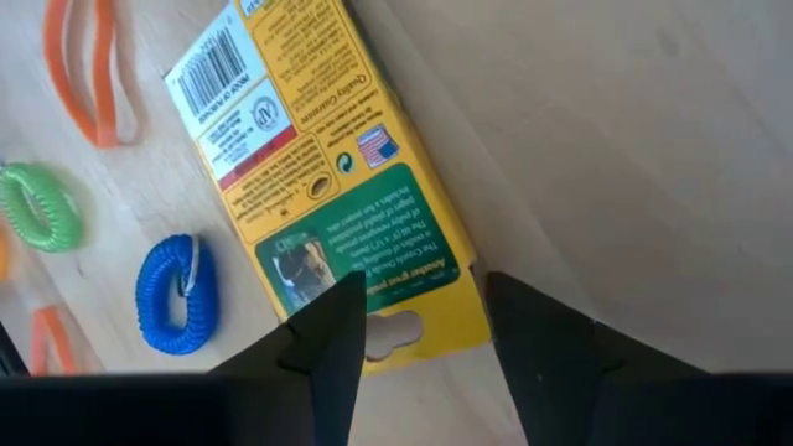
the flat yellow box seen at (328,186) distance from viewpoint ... 0.11 m
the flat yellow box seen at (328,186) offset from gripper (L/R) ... 0.03 m left
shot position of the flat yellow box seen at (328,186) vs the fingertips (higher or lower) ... higher
